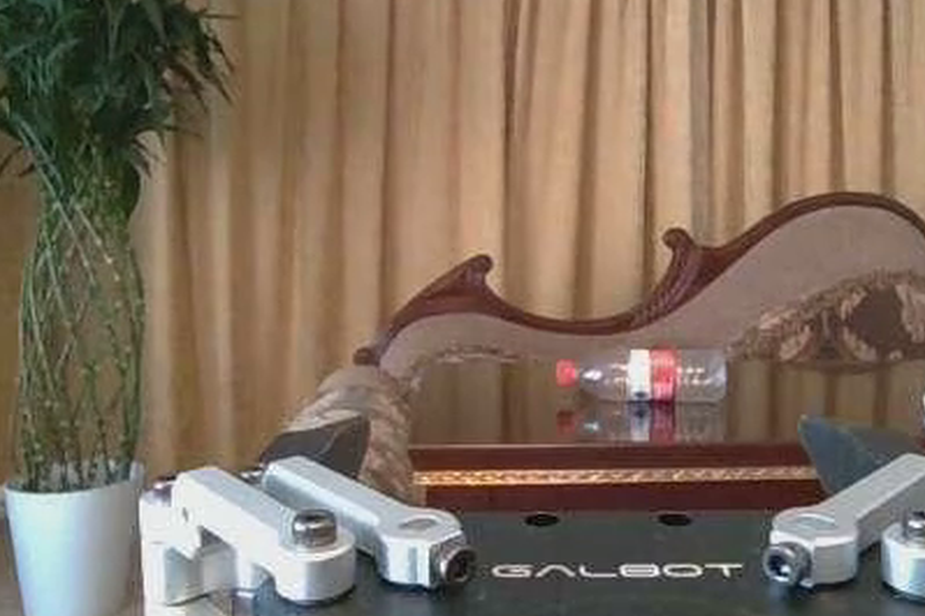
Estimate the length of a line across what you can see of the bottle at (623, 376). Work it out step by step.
Real size ≈ 20.6 cm
Endpoints: (557, 376), (724, 376)
Apparent size = 724 - 557 = 167 px
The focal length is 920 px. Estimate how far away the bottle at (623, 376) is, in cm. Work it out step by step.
Depth = focal length * real size / apparent size = 920 * 20.6 / 167 = 113.5 cm
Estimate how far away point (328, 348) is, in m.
3.070
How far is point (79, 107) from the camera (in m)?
2.221
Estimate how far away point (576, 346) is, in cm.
247.7
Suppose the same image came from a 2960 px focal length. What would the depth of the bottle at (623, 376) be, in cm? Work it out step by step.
Depth = focal length * real size / apparent size = 2960 * 20.6 / 167 = 365.1 cm
